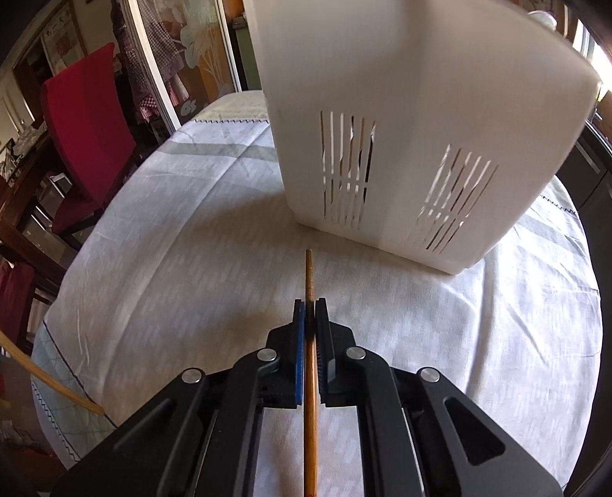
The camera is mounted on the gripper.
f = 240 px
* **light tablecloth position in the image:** (183, 235)
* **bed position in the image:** can't see any bed
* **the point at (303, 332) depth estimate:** 100 millimeters
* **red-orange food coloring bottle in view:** nope
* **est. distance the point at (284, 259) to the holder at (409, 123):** 114 millimeters
